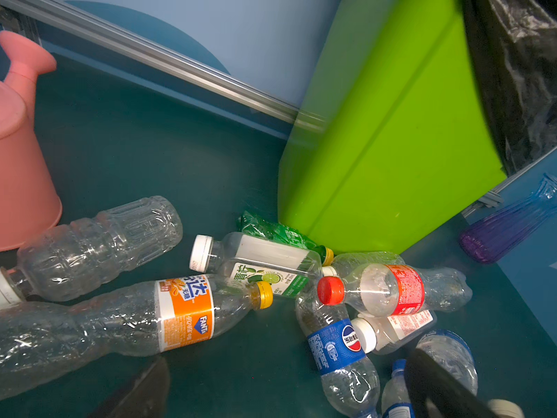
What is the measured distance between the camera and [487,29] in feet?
0.61

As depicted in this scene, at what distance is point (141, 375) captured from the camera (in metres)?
0.08

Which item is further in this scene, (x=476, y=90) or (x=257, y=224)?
(x=257, y=224)

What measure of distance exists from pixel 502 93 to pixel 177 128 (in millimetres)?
455

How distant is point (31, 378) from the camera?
15.4cm

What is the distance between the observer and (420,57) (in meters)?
0.21

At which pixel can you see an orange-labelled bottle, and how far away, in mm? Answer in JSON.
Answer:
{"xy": [185, 311], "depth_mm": 201}

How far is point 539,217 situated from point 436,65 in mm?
578

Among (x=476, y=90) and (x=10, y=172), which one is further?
(x=476, y=90)

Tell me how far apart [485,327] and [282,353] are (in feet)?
1.49

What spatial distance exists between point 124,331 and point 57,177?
8.98 inches

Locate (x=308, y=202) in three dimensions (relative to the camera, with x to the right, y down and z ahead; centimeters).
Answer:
(4.3, -0.7, 33.5)

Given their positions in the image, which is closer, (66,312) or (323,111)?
(66,312)

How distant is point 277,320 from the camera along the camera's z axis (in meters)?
0.29

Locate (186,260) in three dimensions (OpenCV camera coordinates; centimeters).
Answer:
(-11.5, 6.1, 29.2)

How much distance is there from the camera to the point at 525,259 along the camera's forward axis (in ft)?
1.96

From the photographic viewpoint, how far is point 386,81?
0.737ft

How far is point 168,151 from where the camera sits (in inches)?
15.73
